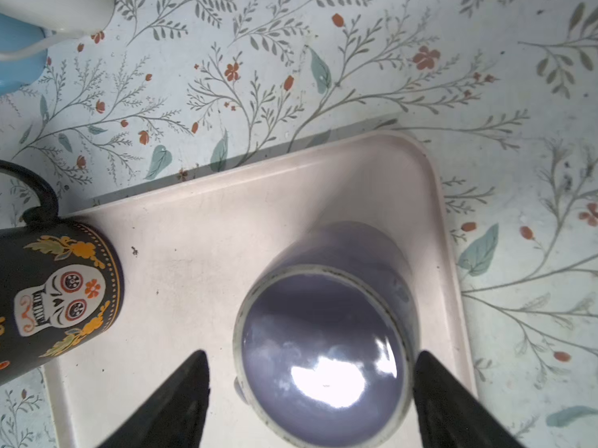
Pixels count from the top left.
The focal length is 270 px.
> Which edge of the image, left or right, is the gripper closer to than the blue mug seen at (0, 32) is?
right
> Sweeping right in the camera image, does the gripper travel toward or away from the white mug seen at (67, 5)?
away from
> If someone accidentally deleted half the image and the blue mug seen at (0, 32) survived, which half went, left or right?
right
